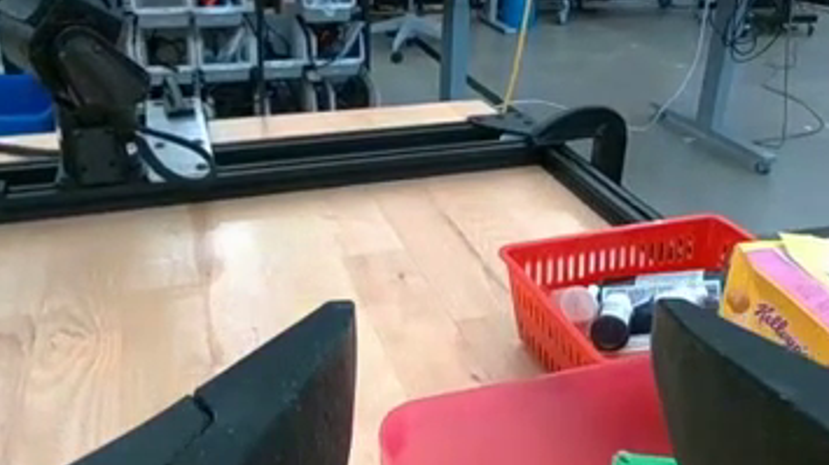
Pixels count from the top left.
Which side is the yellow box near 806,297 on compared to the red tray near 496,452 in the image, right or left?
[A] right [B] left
A
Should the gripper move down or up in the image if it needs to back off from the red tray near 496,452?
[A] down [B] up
B
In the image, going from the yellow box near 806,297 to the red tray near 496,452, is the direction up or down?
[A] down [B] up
A
